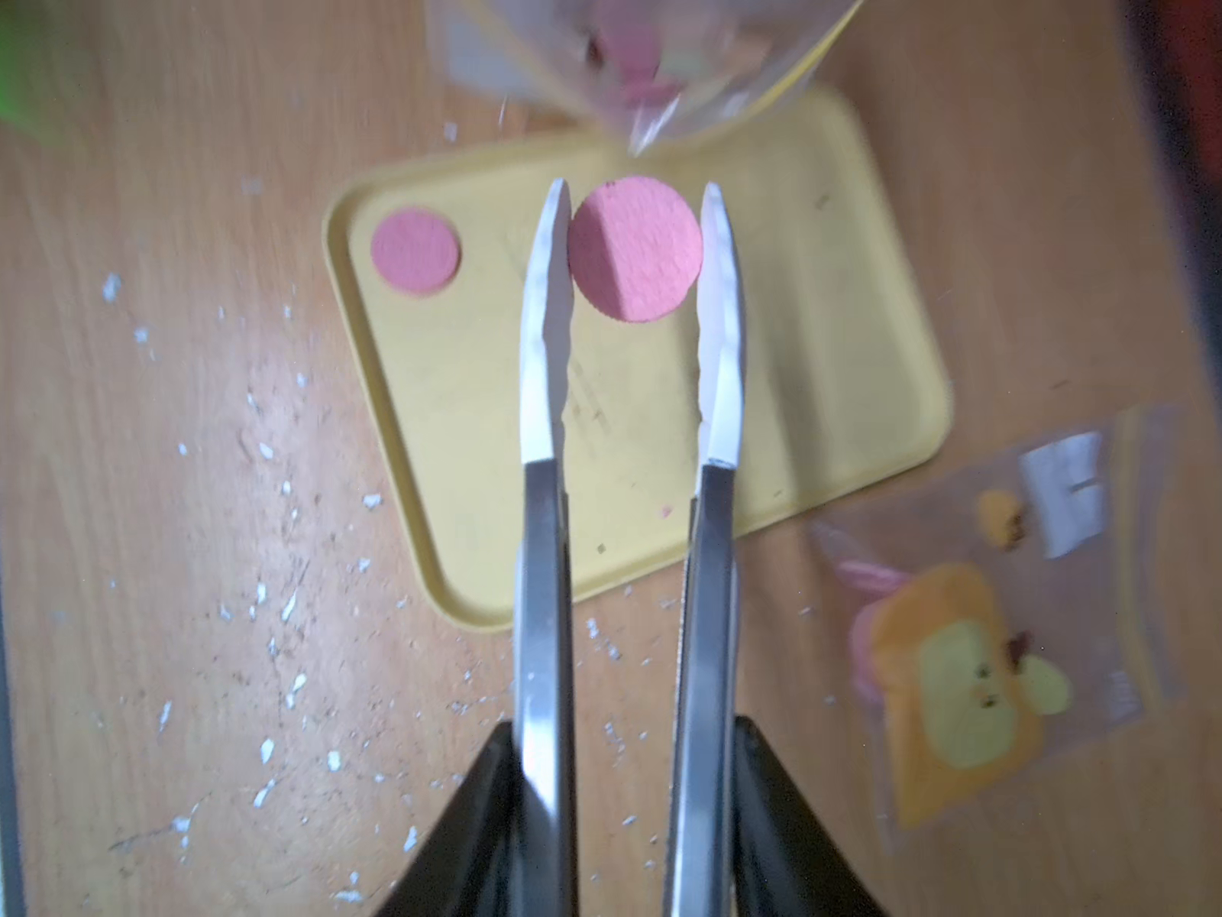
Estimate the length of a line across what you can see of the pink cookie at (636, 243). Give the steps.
Physical span: about 3.5 cm
Opposite edges: (636, 176), (636, 322)
Span in pixels = 322 - 176 = 146 px
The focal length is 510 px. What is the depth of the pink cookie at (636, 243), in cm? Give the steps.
Distance = focal length * physical span / span in pixels = 510 * 3.5 / 146 = 12.2 cm
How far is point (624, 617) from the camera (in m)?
0.267
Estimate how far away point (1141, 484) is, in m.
0.334
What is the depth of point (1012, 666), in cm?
28.1
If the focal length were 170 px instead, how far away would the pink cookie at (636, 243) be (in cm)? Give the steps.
Distance = focal length * physical span / span in pixels = 170 * 3.5 / 146 = 4.1 cm
